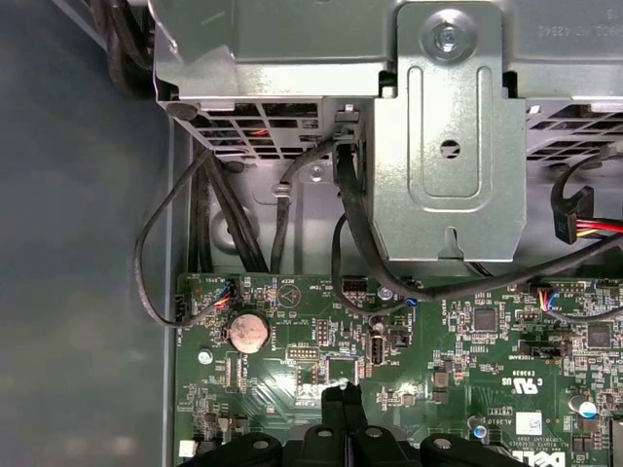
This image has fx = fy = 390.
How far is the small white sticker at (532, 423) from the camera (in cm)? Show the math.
Physical size ≈ 1.3 cm
Edges: (516, 423), (541, 423)
Size in pixels = 541 - 516 = 25 px
Depth = focal length * physical size / size in pixels = 390 * 1.3 / 25 = 20.3 cm
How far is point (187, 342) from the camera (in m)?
0.205
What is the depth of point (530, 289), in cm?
19.2
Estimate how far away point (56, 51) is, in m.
0.120
